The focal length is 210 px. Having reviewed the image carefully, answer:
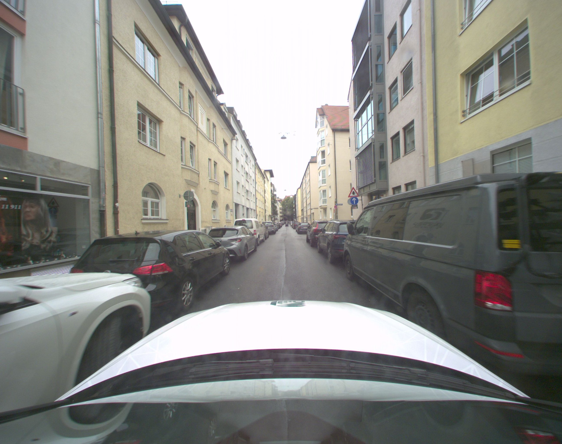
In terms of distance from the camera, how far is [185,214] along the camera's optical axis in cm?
1232

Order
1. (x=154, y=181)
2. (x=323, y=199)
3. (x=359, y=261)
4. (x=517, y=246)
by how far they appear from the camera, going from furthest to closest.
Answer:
(x=323, y=199), (x=154, y=181), (x=359, y=261), (x=517, y=246)

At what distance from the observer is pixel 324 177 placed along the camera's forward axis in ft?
97.3

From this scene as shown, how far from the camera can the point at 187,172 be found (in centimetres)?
1248

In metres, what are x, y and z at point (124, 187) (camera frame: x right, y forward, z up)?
(-5.94, 7.81, 1.20)

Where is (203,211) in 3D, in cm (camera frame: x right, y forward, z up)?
(-585, 1516, 68)

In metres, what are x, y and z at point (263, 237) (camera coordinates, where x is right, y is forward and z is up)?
(-1.66, 16.32, -1.27)

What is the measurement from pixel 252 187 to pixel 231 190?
47.8 ft

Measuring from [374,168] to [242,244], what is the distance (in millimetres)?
8279

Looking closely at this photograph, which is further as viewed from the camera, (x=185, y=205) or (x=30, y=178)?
(x=185, y=205)

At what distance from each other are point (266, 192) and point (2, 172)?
191 ft

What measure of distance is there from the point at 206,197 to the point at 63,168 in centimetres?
1021

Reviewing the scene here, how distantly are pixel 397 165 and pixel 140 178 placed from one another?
466 inches

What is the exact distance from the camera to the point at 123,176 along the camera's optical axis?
7723 mm

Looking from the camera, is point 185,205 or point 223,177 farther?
point 223,177

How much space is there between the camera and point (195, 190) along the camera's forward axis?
13832 mm

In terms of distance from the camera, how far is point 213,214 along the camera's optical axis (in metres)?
18.4

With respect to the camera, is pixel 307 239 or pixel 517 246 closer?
pixel 517 246

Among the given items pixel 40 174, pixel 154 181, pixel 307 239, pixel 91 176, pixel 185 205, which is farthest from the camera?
pixel 307 239

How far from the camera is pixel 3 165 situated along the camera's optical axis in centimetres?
444

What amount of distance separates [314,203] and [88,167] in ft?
142

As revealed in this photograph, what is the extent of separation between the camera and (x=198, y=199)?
565 inches

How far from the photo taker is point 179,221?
38.3 feet
